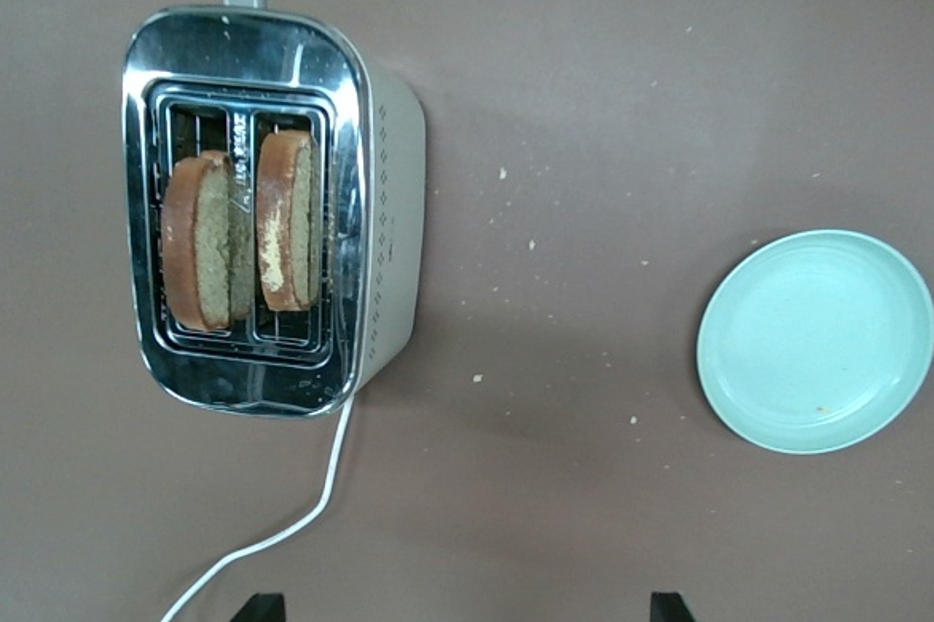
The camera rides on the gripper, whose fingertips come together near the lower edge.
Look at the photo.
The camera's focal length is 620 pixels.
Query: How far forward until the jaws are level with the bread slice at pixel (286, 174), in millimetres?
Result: 182 millimetres
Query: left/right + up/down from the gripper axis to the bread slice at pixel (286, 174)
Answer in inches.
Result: left by 4.3 inches; up by 6.0 inches
